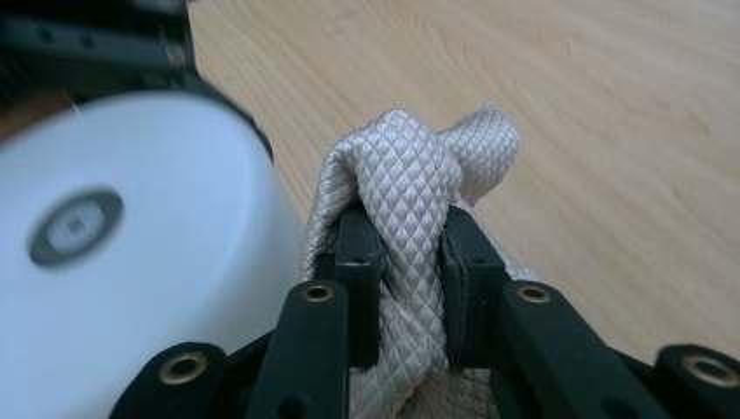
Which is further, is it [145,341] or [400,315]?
[400,315]

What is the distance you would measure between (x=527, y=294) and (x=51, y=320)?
8.3 cm

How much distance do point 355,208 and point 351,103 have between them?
0.634ft

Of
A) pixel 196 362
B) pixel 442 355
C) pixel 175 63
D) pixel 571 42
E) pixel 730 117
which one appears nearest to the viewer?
pixel 196 362

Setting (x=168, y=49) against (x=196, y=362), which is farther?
(x=168, y=49)

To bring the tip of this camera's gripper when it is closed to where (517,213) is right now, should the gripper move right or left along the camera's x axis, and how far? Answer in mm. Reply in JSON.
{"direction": "right", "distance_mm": 70}

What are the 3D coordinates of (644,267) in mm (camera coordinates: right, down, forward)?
(128, 27, 175)

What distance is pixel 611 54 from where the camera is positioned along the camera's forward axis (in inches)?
10.36

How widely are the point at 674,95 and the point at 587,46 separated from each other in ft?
0.225

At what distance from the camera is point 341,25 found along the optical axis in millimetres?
334

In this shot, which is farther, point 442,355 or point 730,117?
point 730,117

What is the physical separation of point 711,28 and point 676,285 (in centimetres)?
21.2

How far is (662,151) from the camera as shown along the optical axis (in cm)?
21.1

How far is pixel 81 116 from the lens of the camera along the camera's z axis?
95mm

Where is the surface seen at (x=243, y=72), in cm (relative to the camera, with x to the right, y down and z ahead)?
(-10.4, -11.3, 31.4)

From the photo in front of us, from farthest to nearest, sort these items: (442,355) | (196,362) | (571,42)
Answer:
1. (571,42)
2. (442,355)
3. (196,362)

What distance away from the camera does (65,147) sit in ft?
0.291

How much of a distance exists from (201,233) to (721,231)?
22.8cm

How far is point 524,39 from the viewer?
0.286 metres

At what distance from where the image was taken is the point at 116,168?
83mm

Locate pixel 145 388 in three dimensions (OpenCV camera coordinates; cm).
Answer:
(-3.1, 2.5, 5.2)

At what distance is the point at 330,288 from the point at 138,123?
64mm

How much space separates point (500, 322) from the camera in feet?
0.228

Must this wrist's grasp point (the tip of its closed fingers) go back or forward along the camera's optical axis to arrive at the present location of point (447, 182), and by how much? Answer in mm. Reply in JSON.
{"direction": "back", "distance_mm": 26}

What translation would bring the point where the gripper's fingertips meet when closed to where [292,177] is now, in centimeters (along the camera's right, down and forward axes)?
(-5.7, -2.7, 12.6)

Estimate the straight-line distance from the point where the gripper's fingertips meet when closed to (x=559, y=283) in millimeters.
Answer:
106

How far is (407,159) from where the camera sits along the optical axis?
8.2cm
